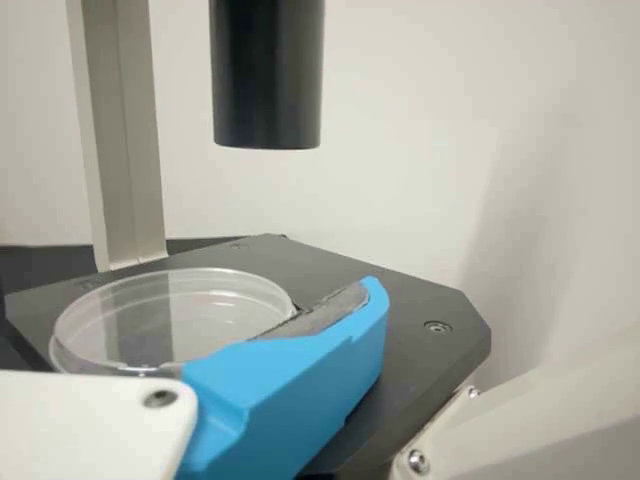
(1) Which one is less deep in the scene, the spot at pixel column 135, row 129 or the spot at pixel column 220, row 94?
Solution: The spot at pixel column 220, row 94 is closer to the camera.
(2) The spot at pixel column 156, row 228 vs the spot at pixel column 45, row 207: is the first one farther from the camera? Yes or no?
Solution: no
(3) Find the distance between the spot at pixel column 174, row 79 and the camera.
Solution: 0.876m from the camera.
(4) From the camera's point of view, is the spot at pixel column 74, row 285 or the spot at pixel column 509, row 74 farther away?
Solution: Farther: the spot at pixel column 509, row 74
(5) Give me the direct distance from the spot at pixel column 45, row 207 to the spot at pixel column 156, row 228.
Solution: About 0.835m, straight-line.
